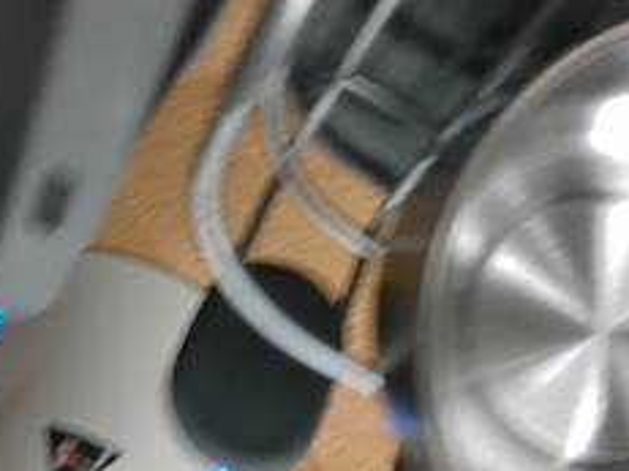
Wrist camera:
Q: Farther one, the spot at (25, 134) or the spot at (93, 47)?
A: the spot at (25, 134)
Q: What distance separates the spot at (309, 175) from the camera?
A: about 35.6 cm
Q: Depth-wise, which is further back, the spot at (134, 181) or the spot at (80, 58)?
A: the spot at (134, 181)
